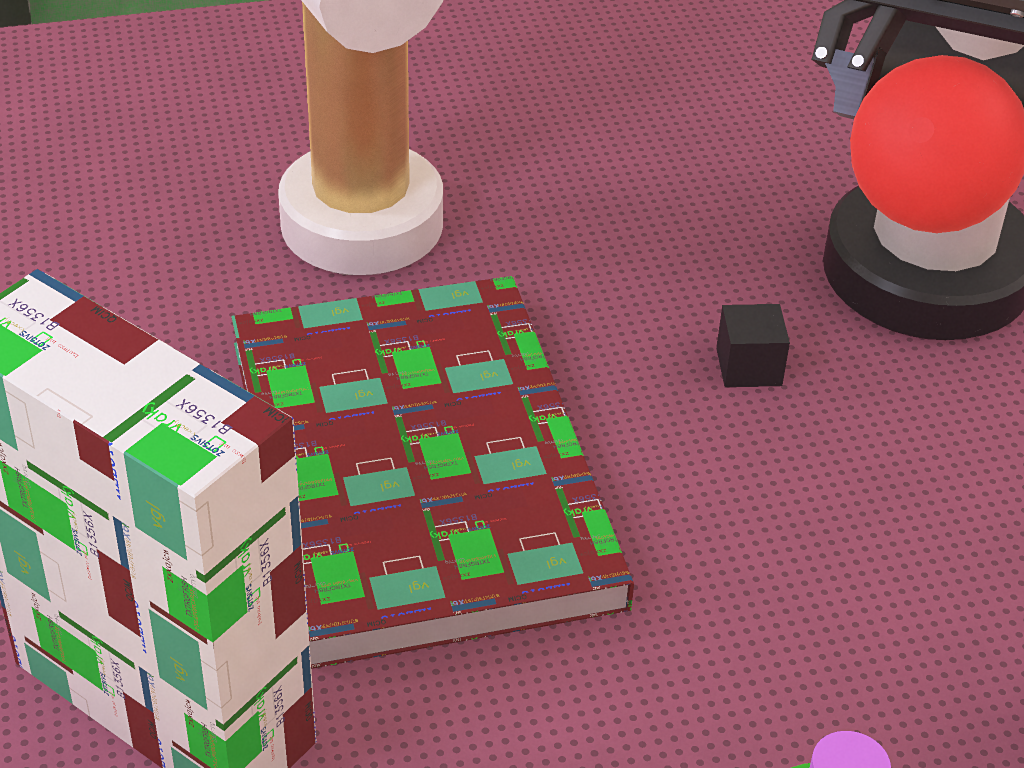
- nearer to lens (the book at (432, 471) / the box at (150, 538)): the box
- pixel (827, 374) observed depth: 1106 millimetres
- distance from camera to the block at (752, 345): 1074 millimetres
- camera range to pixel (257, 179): 1228 millimetres
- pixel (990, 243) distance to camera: 1124 millimetres
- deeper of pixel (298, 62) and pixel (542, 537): pixel (298, 62)
